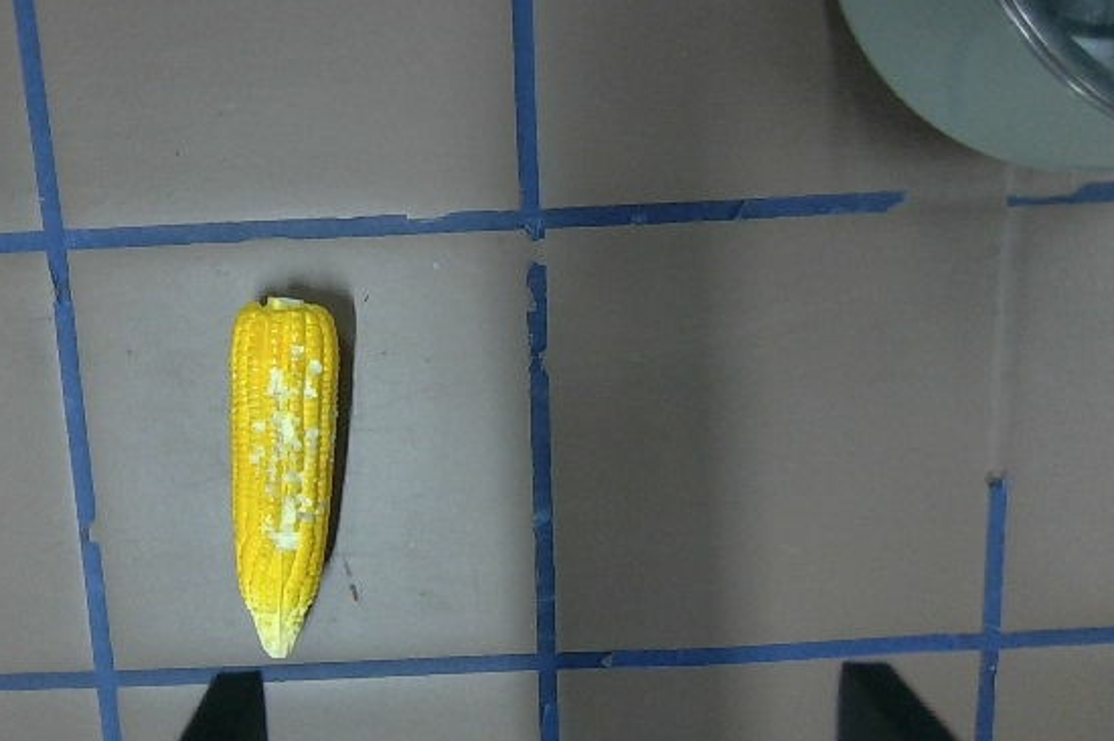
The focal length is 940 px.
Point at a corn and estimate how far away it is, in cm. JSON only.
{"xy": [284, 339], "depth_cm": 43.7}
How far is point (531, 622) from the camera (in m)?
0.509
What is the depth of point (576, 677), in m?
0.514
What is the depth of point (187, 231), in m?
0.471
